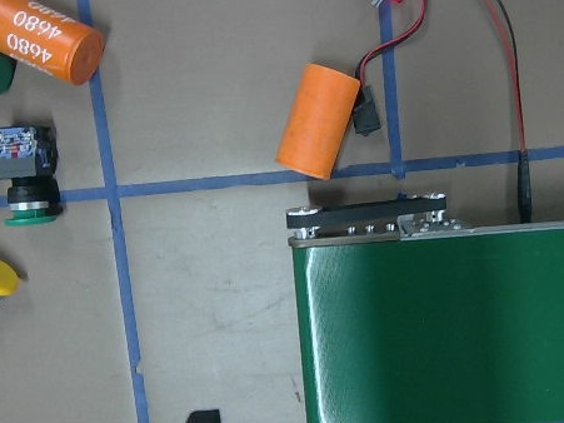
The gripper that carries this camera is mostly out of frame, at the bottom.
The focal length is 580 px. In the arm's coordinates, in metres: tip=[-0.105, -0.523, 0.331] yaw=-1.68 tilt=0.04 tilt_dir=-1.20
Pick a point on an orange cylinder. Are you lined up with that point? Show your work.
Orange cylinder: at (11, 24)
Where the gripper would land: (357, 256)
Gap right in the image ≈ -0.248 m
Gap up in the image ≈ 0.173 m
Image right, in the arm's axes = (cos(yaw), sin(yaw)) = (cos(-1.68), sin(-1.68)) = (-0.109, -0.994)
Image up, in the arm's axes = (-sin(yaw), cos(yaw)) = (0.994, -0.109)
Move = gap right · image right + gap up · image up = -0.248 · (-0.109, -0.994) + 0.173 · (0.994, -0.109) = (0.199, 0.228) m
Goal = tip + move = (-0.105, -0.523) + (0.199, 0.228) = (0.094, -0.295) m
Distance to move = √(0.199² + 0.228²) = 0.303 m
Lined up (within 0.02 m)? 0.303 ≥ 0.02, so no
